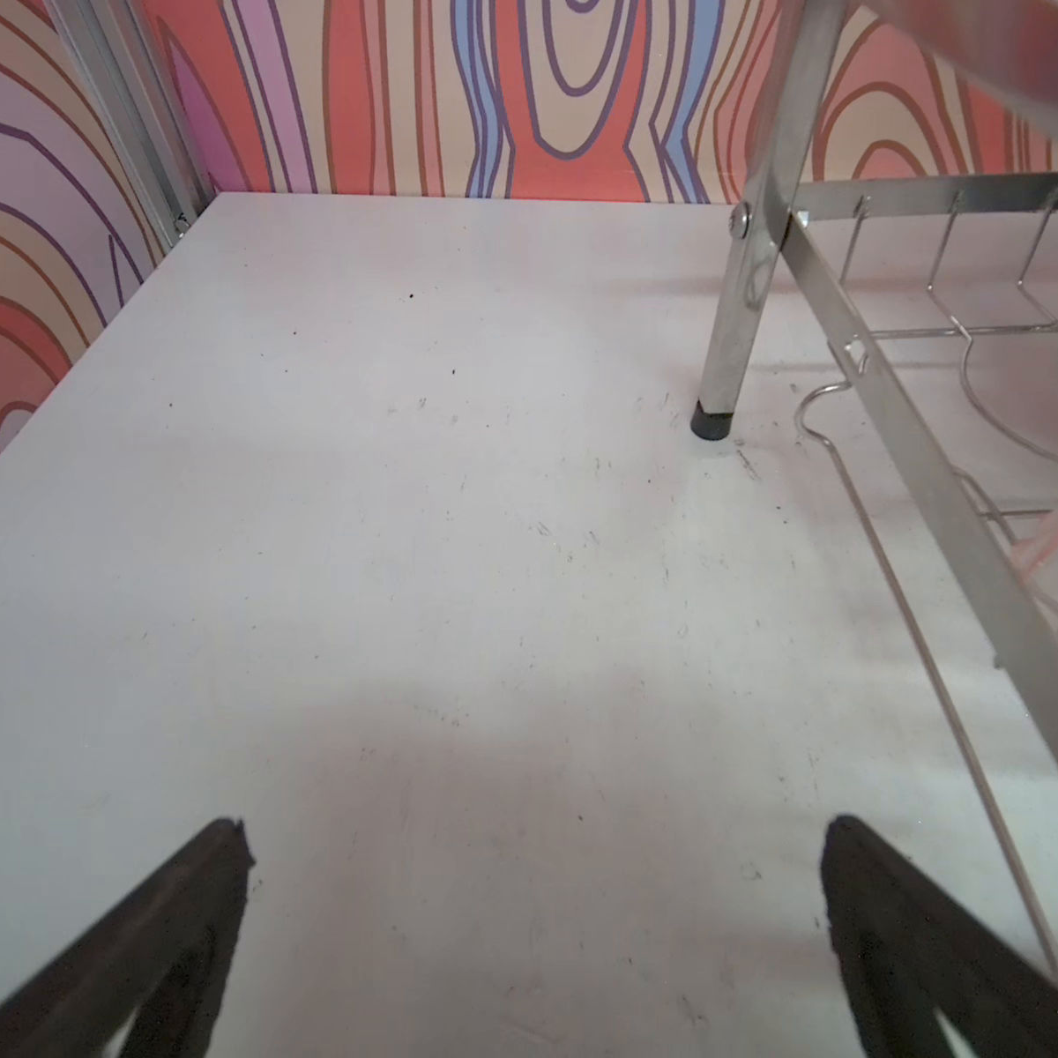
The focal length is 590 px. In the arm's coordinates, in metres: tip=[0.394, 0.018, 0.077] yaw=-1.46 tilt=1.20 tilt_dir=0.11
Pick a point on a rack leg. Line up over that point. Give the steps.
Rack leg: pixel (736, 321)
Spot straight below the gripper: (529, 941)
Offset right in the picture: about 0.074 m
Offset up in the picture: about 0.161 m
Picture right, in the arm's axes = (cos(yaw), sin(yaw)) = (cos(-1.46), sin(-1.46)) = (0.111, -0.994)
Picture up, in the arm's axes = (-sin(yaw), cos(yaw)) = (0.994, 0.111)
Move = offset right * picture right + offset up * picture up = 0.074 * (0.111, -0.994) + 0.161 * (0.994, 0.111) = (0.168, -0.056) m
New position = tip + move = (0.394, 0.018) + (0.168, -0.056) = (0.562, -0.038) m
Length of the move = sqrt(0.168^2 + (-0.056)^2) = 0.177 m
Lined up before moving (within 0.02 m)? 0.177 >= 0.02, so no
